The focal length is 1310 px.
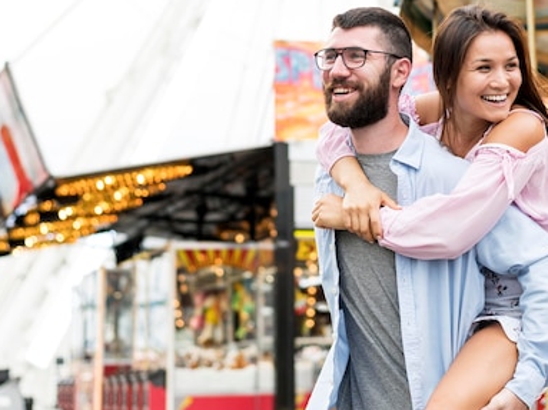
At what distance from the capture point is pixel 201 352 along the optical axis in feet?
47.1

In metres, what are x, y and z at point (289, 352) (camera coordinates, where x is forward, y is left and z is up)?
(12.12, -0.14, -1.36)

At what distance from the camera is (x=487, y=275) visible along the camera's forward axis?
104 inches

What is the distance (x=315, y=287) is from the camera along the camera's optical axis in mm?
13588

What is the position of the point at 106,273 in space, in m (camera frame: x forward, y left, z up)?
(17.80, 2.28, -0.94)

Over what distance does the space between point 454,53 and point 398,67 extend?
0.12 metres

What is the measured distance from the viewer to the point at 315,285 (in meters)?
13.6

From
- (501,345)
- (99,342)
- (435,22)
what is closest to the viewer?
(501,345)

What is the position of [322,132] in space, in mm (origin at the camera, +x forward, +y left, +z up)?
(2925, -108, 163)

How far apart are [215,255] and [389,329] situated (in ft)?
39.6

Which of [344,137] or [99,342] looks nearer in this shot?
[344,137]

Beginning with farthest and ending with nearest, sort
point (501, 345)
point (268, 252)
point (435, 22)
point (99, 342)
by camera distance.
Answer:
1. point (99, 342)
2. point (268, 252)
3. point (435, 22)
4. point (501, 345)

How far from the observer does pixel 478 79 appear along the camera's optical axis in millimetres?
2667

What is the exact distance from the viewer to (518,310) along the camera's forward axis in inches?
101

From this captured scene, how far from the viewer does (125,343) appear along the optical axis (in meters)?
16.4

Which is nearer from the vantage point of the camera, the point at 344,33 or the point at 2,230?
the point at 344,33

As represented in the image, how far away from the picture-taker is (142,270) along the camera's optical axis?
15939 mm

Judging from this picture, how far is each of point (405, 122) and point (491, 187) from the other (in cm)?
34

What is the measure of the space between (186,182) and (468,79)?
11.0m

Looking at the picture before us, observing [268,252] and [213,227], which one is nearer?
[268,252]

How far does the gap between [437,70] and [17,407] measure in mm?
18154

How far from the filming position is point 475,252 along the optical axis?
259 centimetres

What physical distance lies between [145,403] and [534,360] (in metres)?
12.4
